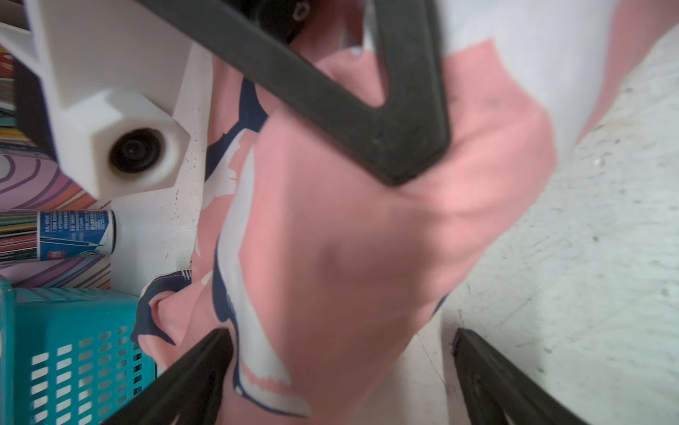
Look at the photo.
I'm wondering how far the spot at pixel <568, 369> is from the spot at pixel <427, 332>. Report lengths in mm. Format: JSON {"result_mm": 49}
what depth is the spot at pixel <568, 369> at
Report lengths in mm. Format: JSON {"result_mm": 86}
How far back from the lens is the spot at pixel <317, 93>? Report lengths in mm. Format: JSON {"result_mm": 54}
